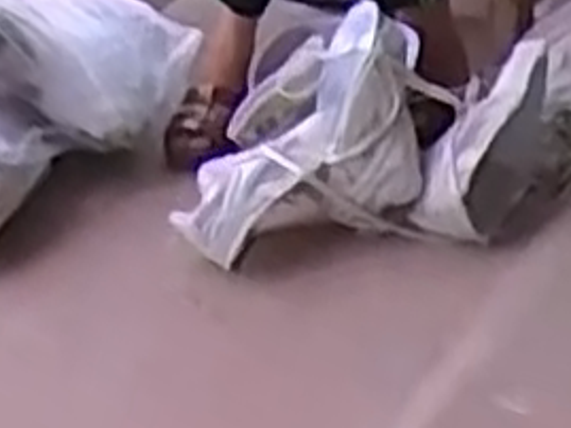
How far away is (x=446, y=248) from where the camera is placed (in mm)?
1690

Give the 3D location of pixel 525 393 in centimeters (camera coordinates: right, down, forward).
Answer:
(22.0, 16.6, 134.8)

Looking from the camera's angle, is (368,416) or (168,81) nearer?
(368,416)

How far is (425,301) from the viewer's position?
1604 mm

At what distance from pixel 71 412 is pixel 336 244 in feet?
1.343

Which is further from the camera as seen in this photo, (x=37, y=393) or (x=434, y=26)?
(x=434, y=26)

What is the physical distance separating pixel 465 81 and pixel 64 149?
20.66 inches

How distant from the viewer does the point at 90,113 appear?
1.766 m

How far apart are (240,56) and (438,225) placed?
459 millimetres

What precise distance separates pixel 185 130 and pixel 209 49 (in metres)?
0.121

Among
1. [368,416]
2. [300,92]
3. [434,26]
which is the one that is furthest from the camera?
[434,26]

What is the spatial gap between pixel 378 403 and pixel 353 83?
0.361 m

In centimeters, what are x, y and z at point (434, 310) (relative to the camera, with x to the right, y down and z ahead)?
(16.2, 10.7, 159.5)

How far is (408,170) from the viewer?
5.313ft

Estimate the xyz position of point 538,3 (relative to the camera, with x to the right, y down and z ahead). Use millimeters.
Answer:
(348, -292, 2053)

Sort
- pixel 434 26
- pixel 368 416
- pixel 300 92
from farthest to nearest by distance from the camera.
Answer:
pixel 434 26 → pixel 300 92 → pixel 368 416

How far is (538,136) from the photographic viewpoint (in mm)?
1700

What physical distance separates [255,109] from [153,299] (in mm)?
314

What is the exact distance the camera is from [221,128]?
1.906 m

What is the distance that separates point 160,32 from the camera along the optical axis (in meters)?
1.821

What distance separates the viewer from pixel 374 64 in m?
1.587

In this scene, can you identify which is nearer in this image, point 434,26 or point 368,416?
point 368,416

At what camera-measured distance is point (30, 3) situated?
1817 mm
